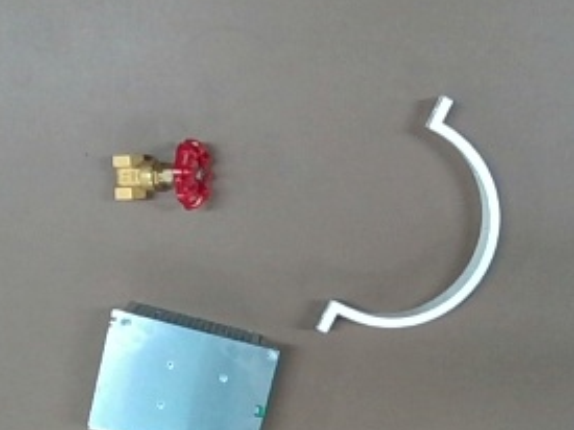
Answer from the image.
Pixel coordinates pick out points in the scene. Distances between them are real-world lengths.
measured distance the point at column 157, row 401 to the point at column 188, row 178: 17.3 cm.
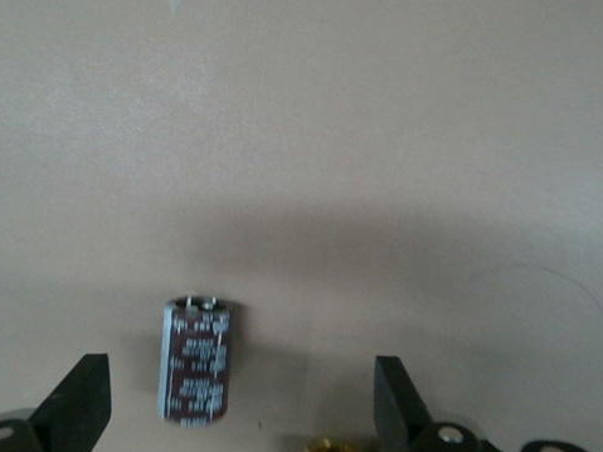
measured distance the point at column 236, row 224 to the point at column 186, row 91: 6.3 cm.
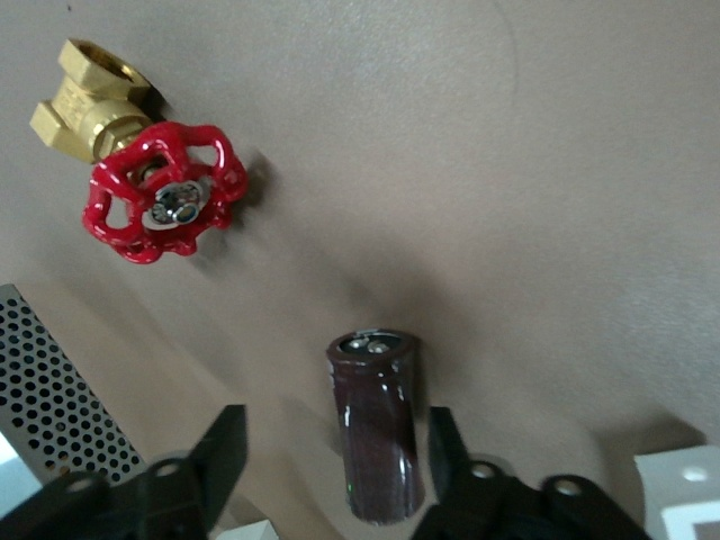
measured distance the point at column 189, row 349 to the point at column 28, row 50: 13.0 cm.
